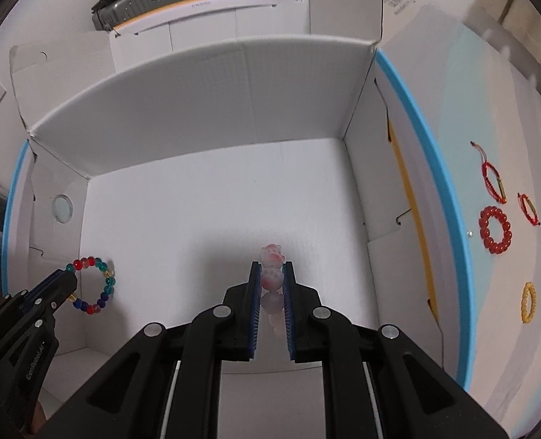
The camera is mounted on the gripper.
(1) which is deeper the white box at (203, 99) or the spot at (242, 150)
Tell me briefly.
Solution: Probably the spot at (242, 150).
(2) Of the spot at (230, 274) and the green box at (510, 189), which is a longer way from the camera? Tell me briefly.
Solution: I can't tell, because I don't see any green box.
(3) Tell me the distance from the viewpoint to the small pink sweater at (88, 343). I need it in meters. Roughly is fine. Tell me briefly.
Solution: I don't see a small pink sweater.
